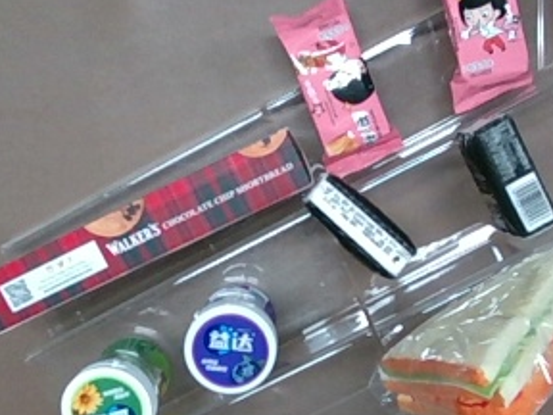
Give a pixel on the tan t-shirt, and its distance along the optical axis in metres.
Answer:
This photo doesn't show any tan t-shirt.
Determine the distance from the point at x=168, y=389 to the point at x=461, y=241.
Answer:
0.257m
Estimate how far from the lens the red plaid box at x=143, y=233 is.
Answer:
0.488m
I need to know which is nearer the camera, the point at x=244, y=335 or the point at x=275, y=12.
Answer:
The point at x=244, y=335
